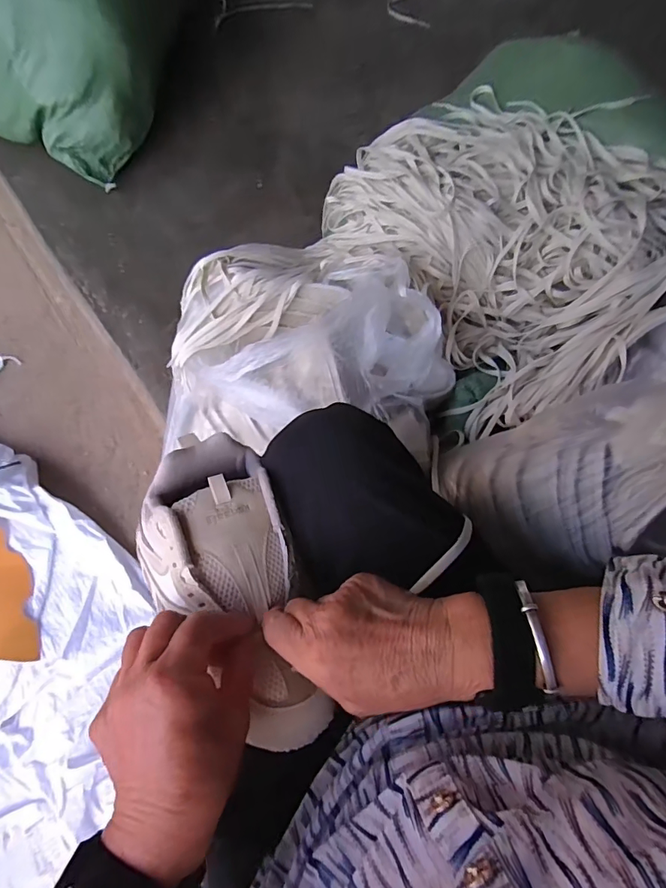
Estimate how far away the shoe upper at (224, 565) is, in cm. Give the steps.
Endpoints: (180, 449), (282, 753)
Actual size ≈ 23.7 cm
Apparent size = √((282 - 180)² + (753 - 449)²) = 321 px
Focal length ≈ 450 px
Distance from the camera = focal length × actual size / apparent size = 450 × 23.7 / 321 = 33.2 cm
